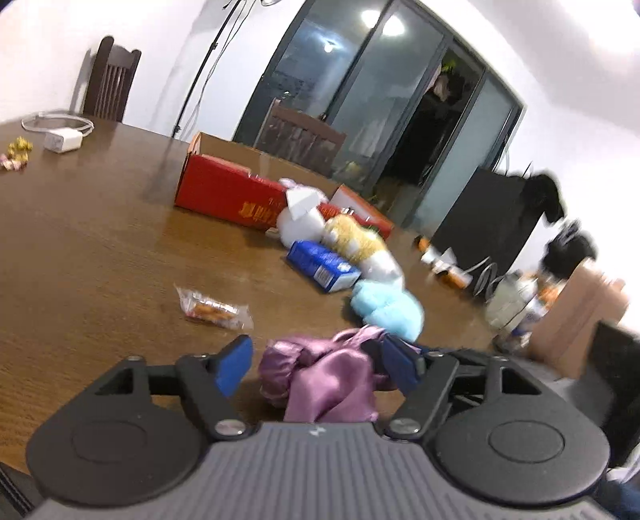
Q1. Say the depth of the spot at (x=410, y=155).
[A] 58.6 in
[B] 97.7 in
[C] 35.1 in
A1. B

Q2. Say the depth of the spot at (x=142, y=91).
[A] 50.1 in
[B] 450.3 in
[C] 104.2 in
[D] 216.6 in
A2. A

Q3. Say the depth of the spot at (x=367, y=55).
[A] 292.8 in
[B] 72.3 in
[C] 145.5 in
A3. B

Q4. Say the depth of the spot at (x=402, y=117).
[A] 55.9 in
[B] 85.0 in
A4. B

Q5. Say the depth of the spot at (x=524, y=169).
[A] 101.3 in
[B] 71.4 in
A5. A

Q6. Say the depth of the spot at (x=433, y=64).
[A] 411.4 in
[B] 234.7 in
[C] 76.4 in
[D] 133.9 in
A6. C

